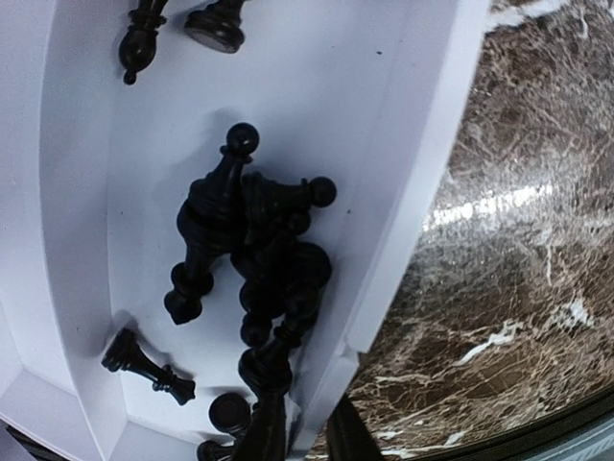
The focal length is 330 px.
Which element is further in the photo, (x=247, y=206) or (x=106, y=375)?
(x=106, y=375)

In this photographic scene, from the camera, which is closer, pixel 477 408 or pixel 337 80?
pixel 337 80

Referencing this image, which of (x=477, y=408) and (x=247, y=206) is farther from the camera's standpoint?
(x=477, y=408)

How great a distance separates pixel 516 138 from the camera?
0.082 metres

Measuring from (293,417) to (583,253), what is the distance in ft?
0.399

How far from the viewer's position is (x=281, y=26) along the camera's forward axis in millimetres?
74

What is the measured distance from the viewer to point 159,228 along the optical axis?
0.096 m

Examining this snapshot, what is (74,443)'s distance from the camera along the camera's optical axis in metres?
0.122

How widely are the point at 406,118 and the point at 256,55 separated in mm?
44

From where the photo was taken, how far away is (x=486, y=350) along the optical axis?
0.378 feet

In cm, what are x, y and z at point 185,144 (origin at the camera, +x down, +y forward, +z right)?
(-2.4, 8.6, -3.2)

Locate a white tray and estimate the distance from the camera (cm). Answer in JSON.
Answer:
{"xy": [97, 192], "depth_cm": 8.7}

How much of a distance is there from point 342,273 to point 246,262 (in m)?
0.025

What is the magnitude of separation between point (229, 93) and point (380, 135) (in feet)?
0.133

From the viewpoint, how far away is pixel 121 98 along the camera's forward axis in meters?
0.081

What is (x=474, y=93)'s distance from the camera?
0.260ft

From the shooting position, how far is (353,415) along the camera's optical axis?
0.239 feet

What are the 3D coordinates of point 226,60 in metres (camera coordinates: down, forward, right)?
(-0.045, 0.078, -0.019)
